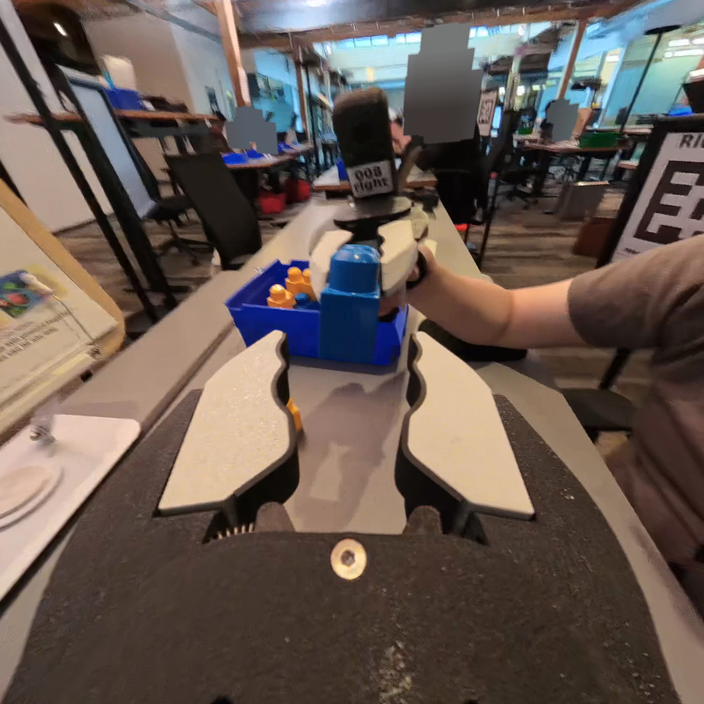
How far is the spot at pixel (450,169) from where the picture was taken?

Roughly 1.90 meters

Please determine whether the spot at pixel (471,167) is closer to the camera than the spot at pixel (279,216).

Yes

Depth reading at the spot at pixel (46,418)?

Roughly 0.36 meters

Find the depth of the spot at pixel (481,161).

Roughly 1.95 meters

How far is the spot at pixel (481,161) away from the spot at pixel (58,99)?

Roughly 5.70 meters

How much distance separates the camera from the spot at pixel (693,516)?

Roughly 0.30 meters

